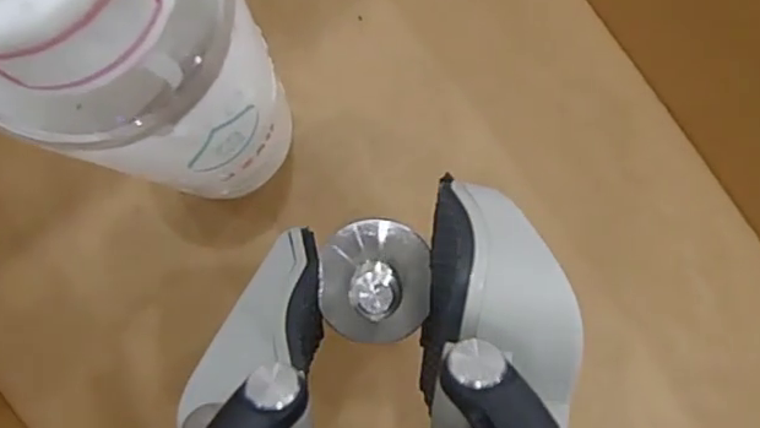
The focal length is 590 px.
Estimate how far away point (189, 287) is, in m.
0.166
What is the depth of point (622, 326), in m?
0.172
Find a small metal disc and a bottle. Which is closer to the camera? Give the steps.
Small metal disc: pixel (374, 283), depth ≈ 12.2 cm
Bottle: pixel (75, 0), depth ≈ 5.8 cm
Depths: 5.8 < 12.2
Answer: bottle
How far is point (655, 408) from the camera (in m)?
0.172
